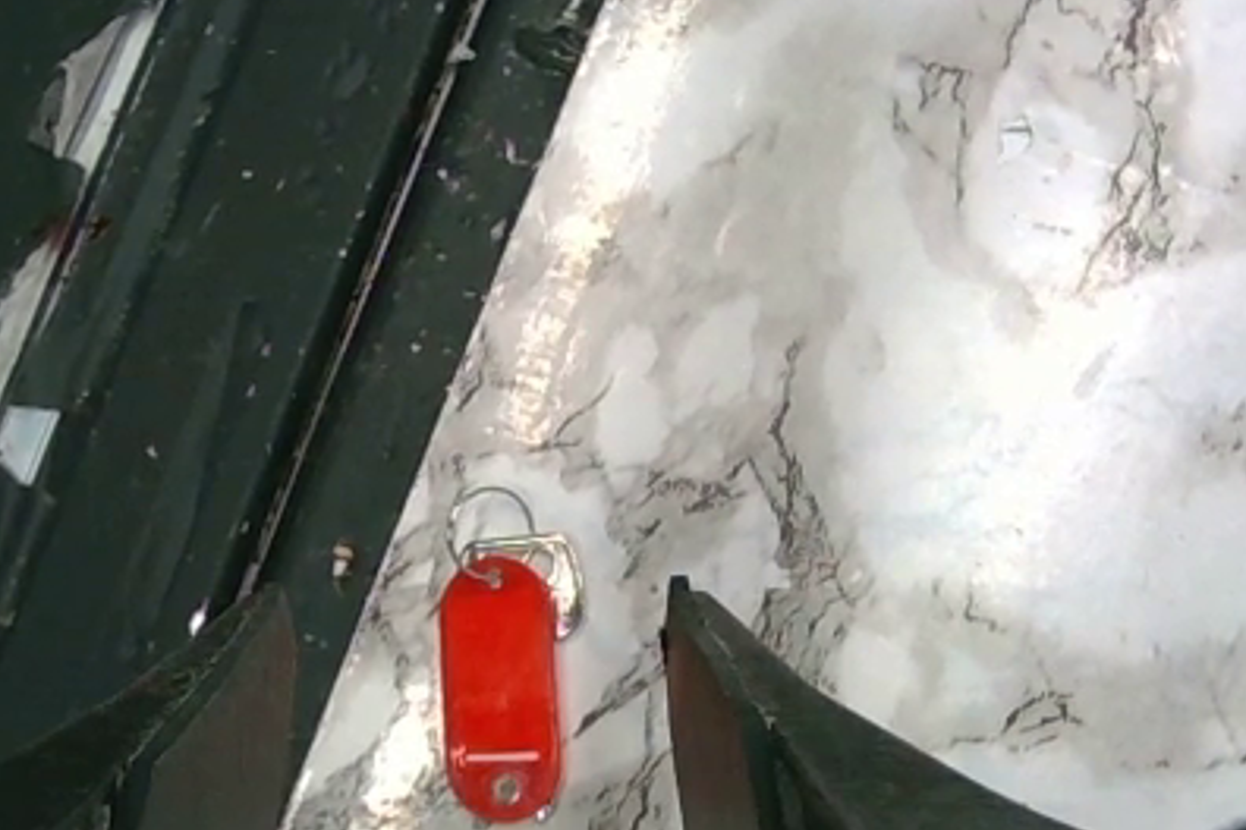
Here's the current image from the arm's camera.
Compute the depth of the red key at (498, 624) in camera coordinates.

Roughly 23.3 centimetres from the viewpoint.

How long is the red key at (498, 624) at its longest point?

About 4.9 centimetres, I think.

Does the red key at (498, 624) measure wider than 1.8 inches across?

No.

